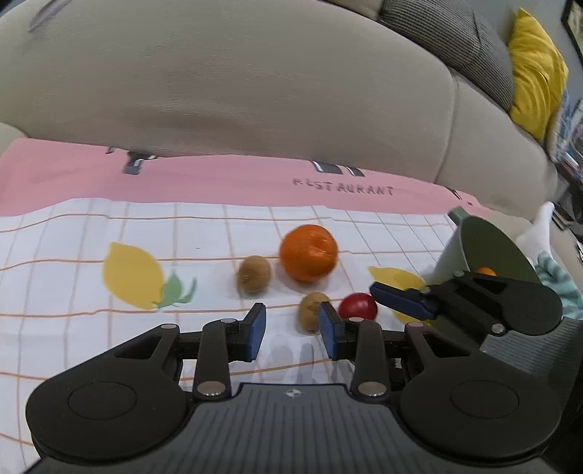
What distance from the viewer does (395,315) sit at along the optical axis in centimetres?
22.9

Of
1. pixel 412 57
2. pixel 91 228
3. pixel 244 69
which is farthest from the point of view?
pixel 412 57

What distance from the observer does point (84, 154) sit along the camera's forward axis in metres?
0.262

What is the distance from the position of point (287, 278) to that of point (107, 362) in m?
0.175

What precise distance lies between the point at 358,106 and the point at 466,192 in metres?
0.382

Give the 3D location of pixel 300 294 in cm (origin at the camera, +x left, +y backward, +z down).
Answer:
(-0.7, -21.9, 4.7)

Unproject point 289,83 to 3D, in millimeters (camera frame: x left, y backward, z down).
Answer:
(3, -346, -218)

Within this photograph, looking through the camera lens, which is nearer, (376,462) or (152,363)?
(376,462)

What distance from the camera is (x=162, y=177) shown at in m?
0.266

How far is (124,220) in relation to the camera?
21.4cm

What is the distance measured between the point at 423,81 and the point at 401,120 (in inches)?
4.07

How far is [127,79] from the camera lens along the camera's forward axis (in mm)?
268

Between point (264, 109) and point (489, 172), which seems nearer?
point (264, 109)

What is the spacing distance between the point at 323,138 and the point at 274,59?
0.143 metres

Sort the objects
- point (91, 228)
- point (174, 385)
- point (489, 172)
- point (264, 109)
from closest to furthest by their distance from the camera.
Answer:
point (174, 385), point (91, 228), point (264, 109), point (489, 172)

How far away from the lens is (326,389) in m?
0.060

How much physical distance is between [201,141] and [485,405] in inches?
15.21

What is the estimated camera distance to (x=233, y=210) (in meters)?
0.269

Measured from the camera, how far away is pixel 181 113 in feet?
1.043

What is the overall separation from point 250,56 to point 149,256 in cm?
29.0

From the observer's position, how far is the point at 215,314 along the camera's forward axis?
0.184 meters

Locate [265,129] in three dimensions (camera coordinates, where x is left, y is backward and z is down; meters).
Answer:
(0.037, -0.366, -0.153)
